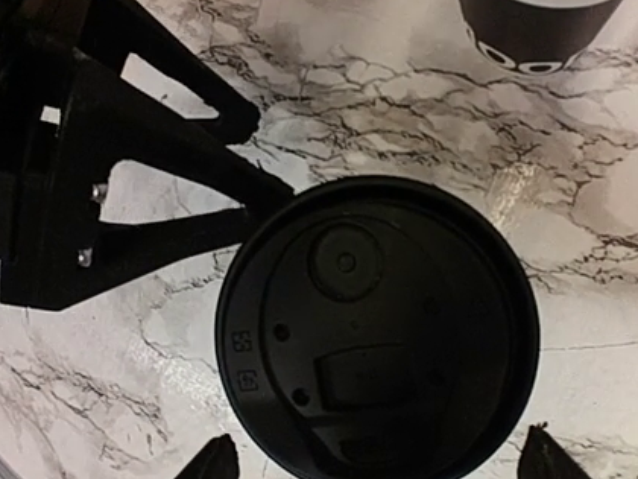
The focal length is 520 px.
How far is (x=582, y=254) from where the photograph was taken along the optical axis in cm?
22.0

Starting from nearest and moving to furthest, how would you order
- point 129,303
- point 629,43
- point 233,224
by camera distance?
point 233,224, point 629,43, point 129,303

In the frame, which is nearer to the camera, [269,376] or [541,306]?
[269,376]

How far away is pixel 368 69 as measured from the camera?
0.25m

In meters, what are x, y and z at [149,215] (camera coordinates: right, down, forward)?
(-0.095, -0.012, 0.283)

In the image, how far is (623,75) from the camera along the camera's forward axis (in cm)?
21.8

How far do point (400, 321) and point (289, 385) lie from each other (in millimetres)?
32

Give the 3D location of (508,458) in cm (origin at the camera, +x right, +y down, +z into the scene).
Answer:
(8.6, 10.5, 22.2)

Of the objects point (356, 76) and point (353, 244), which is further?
point (356, 76)

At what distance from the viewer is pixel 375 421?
0.396 ft

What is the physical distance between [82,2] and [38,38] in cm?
3.2

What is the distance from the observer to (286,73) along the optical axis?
266mm

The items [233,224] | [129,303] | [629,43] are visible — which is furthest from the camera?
[129,303]

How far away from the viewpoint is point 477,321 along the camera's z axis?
0.12 meters

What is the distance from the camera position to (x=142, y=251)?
0.14 metres

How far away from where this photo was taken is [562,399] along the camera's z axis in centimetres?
21.7

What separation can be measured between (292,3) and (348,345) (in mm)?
213

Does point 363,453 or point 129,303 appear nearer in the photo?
point 363,453

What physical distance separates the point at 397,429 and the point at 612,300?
0.495ft

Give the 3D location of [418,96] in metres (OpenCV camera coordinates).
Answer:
(0.048, -0.070, 0.246)

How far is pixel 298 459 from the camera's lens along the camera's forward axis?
12.6cm

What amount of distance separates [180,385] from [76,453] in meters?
0.10

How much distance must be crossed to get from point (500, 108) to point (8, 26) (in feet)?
0.68
